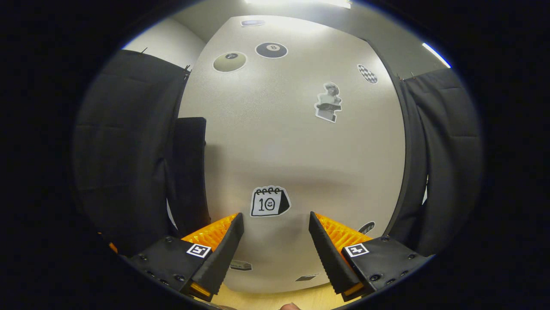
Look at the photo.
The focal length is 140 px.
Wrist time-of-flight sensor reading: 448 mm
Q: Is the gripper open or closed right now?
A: It is open
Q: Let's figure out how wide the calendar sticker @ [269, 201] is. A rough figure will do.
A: about 4cm
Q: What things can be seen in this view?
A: Stickers, a pale surface, dark curtains, gripper fingers
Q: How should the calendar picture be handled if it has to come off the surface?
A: Lift it gently from one edge so that it doesn't tear or crease.
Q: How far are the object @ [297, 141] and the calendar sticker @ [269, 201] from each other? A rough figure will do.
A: about 8cm
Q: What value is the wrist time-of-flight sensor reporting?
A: The wrist time-of-flight sensor reports 448 mm.
